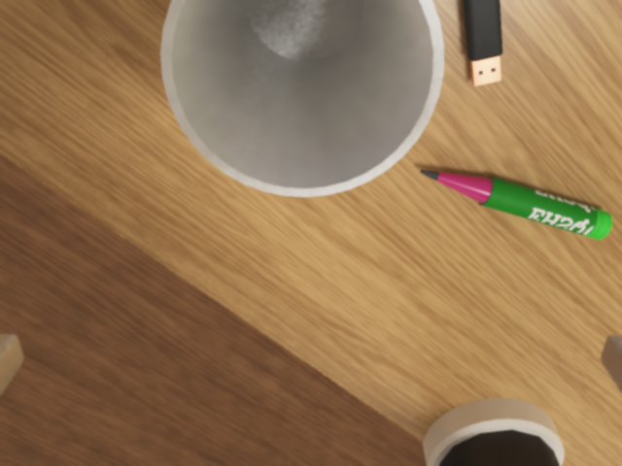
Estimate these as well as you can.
Out of the marker located at (529, 203) and the cup located at (302, 86), the one further from the camera is the marker.
Out of the plug located at (483, 39) and point (24, 244), the one further from the camera is point (24, 244).
Out of point (597, 125) and point (313, 95), the one further from the camera is point (597, 125).
Out of point (37, 204) and point (126, 202), the one further from the camera is point (37, 204).
Out of point (63, 37) and point (163, 233), the one further from the camera is point (163, 233).
The Euclidean distance from the plug located at (483, 39) to point (597, 125) measures 7.7 centimetres.
Between the marker located at (529, 203) and the cup located at (302, 86), the distance is 12.7 centimetres.
Point (126, 202) and point (24, 244) sit about 110.1 centimetres from each other.
